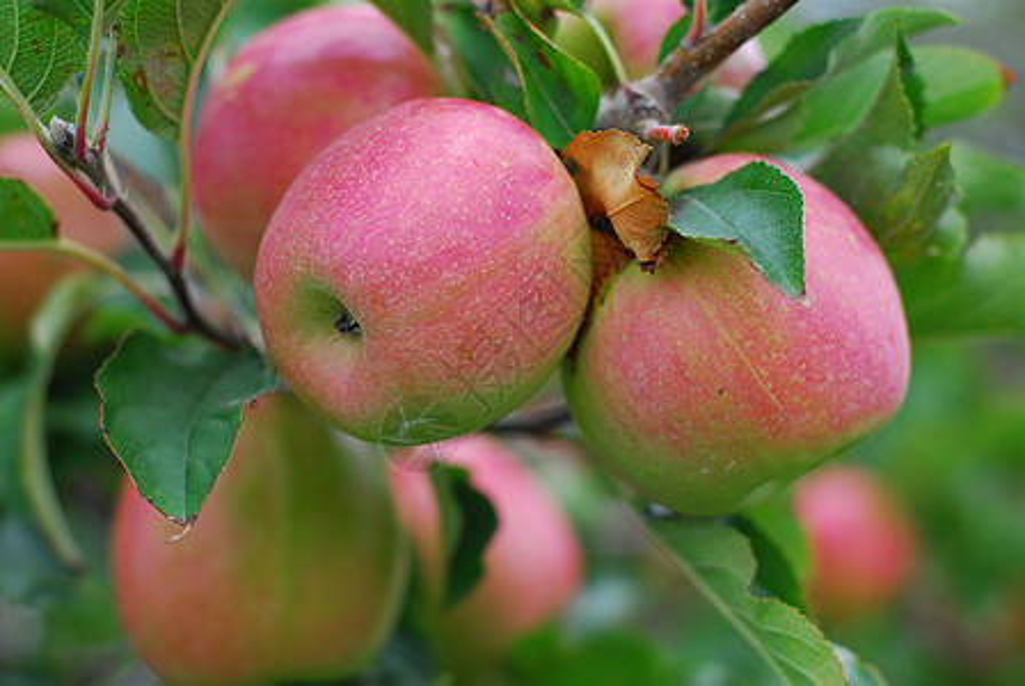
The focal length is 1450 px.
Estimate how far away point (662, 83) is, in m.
0.323
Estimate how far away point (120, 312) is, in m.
0.423
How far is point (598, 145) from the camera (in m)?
0.305
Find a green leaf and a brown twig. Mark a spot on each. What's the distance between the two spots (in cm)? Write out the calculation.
Green leaf: at (35, 410), depth ≈ 42.2 cm
Brown twig: at (140, 234), depth ≈ 32.5 cm
Difference across the image ≈ 7.1 cm
Depth difference = 42.2 - 32.5 = 9.7 cm
Straight-line distance = √(difference across the image² + depth difference²) = √(7.1² + 9.7²) = 12.0 cm
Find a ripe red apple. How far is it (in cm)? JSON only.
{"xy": [742, 360], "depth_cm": 29.5}
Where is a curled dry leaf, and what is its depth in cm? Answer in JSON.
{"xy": [621, 190], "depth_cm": 29.7}
